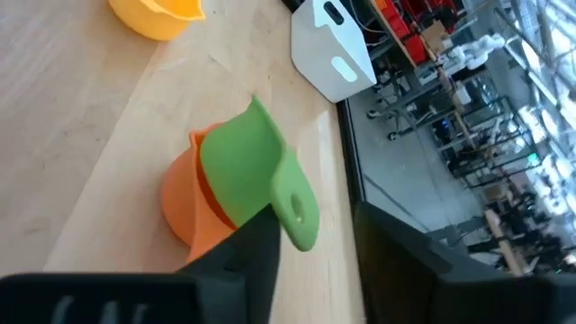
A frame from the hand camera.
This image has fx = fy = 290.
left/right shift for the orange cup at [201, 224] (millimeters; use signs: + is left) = 55
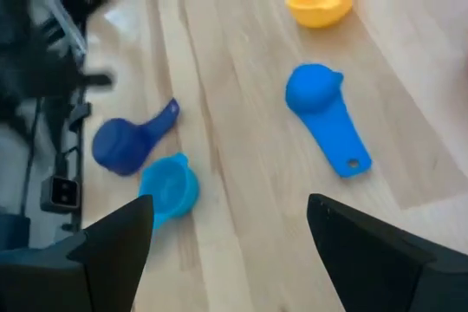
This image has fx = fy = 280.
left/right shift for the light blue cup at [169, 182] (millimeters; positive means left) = 48
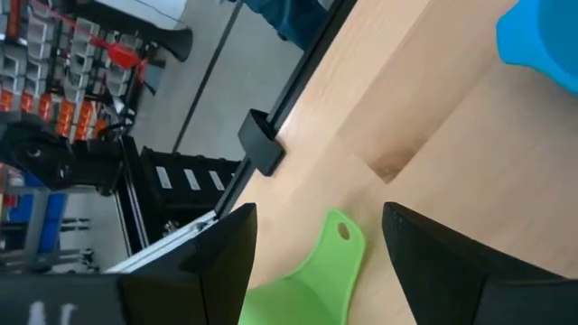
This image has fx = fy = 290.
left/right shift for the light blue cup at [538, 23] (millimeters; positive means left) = -67
